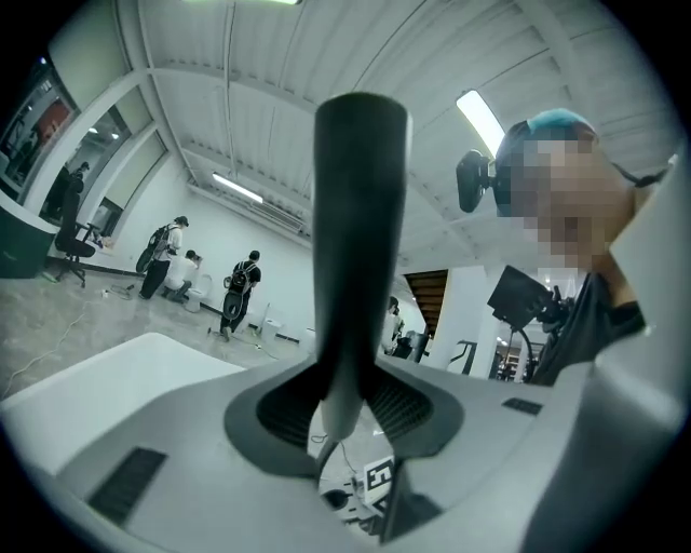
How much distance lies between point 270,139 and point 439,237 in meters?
2.965

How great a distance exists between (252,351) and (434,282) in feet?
12.888

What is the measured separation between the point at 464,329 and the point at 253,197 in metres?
4.509

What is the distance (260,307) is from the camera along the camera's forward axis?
3611mm

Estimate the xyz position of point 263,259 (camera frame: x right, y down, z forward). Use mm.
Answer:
(-1920, -389, 3683)

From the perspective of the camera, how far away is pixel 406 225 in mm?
2529

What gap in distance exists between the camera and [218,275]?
10.515 ft

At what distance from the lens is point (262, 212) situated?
323.6 centimetres

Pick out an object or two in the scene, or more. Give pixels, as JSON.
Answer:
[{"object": "dark handle", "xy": [357, 215]}]

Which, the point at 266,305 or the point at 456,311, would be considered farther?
the point at 266,305

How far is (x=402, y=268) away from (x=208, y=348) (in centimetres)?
399.5

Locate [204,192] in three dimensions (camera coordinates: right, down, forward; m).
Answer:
(-3.178, -1.904, 2.803)

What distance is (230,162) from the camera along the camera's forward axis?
2122mm

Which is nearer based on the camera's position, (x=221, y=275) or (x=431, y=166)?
(x=431, y=166)

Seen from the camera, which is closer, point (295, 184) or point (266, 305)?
point (295, 184)

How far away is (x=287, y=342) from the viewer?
144.08 inches

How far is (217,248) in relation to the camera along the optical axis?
3.206m

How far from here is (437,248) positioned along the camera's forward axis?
284.7 cm
